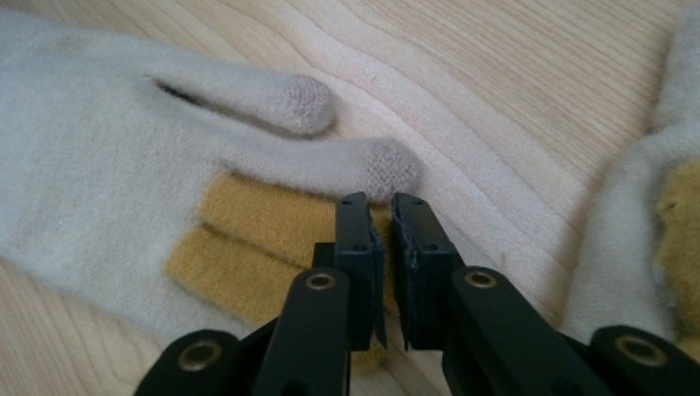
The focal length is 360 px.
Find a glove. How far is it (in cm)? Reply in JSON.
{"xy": [137, 119], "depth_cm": 11.3}
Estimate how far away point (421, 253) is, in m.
0.071
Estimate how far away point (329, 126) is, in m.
0.127
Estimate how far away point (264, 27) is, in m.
0.143
